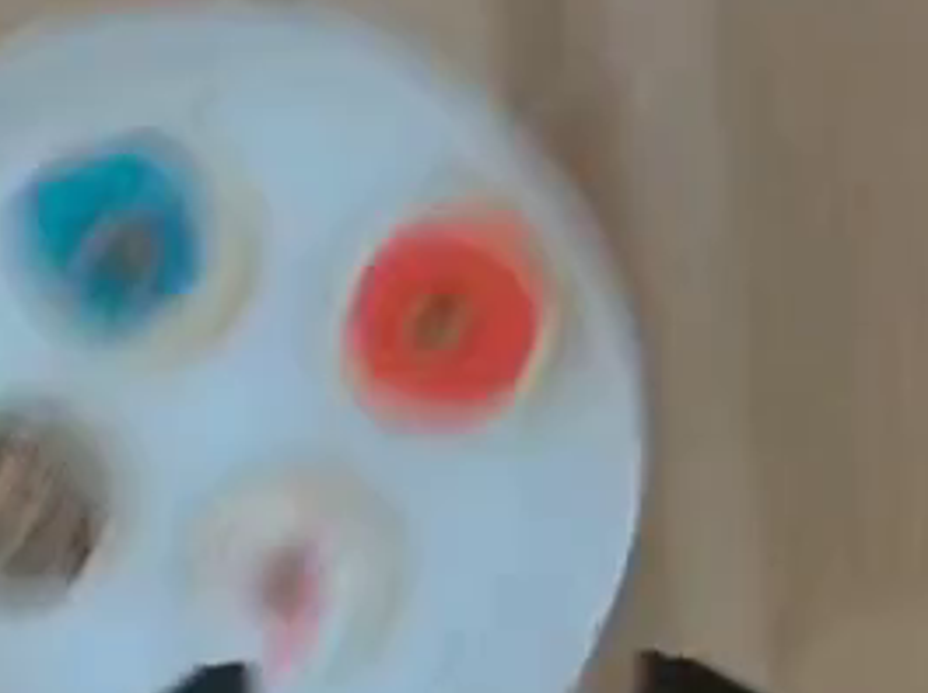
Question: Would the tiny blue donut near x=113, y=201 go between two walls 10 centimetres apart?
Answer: Yes.

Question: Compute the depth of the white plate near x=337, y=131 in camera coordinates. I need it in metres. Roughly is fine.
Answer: 0.24 metres.

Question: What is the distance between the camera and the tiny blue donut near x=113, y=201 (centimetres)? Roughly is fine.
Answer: 25 centimetres.

